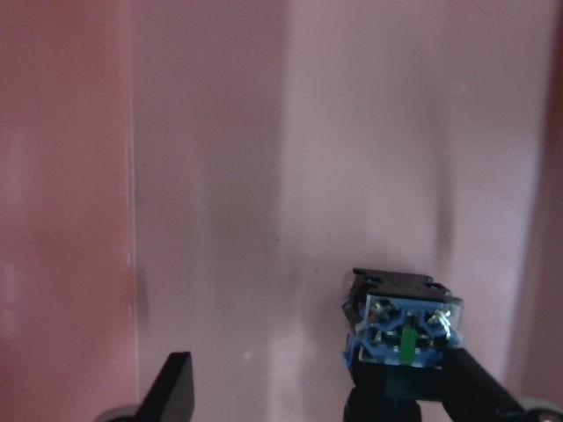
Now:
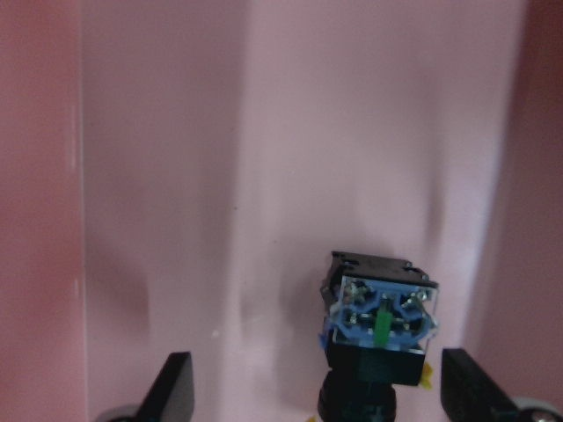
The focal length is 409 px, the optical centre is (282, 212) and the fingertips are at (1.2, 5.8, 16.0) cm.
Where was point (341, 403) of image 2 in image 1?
[366, 419]
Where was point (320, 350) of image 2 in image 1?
[344, 366]
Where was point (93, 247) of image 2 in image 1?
[145, 278]
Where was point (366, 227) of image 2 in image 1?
[387, 244]
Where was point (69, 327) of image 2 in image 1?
[123, 346]
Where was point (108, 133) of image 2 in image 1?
[157, 173]
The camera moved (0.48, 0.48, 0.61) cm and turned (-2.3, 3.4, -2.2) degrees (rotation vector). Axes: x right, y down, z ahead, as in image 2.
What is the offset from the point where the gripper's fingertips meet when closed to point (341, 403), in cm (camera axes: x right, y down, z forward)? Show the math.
Same point in image 1: (366, 419)
Lens distortion: small
Corrected for the turn = (366, 419) rotated by (2.3, -3.4, 2.2) degrees = (332, 399)
Parallax in x = 332 - 341 = -9 px, too small to triangulate
Depth ≈ 14.1 cm
Right of the camera = (x - centre x) * depth / focal length = (341 - 282) * 14.1 / 409 = 2.0 cm
Down from the camera = (y - centre y) * depth / focal length = (403 - 212) * 14.1 / 409 = 6.6 cm
From the fingertips = (right, down, depth) - fingertips = (2.0, 6.6, 14.1) - (1.2, 5.8, 16.0) = (0.8, 0.8, -1.9) cm
Would closing now pinch that exact spot? yes
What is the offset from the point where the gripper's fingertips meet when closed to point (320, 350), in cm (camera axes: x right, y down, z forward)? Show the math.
Same point in image 1: (344, 366)
Lens distortion: small
Corrected for the turn = (344, 366) rotated by (2.3, -3.4, 2.2) degrees = (313, 348)
Parallax in x = 313 - 320 = -7 px, too small to triangulate
Depth ≈ 17.1 cm
Right of the camera = (x - centre x) * depth / focal length = (320 - 282) * 17.1 / 409 = 1.6 cm
Down from the camera = (y - centre y) * depth / focal length = (350 - 212) * 17.1 / 409 = 5.8 cm
From the fingertips = (right, down, depth) - fingertips = (1.6, 5.8, 17.1) - (1.2, 5.8, 16.0) = (0.4, 0.0, 1.1) cm
Would closing now pinch that exact spot? maybe
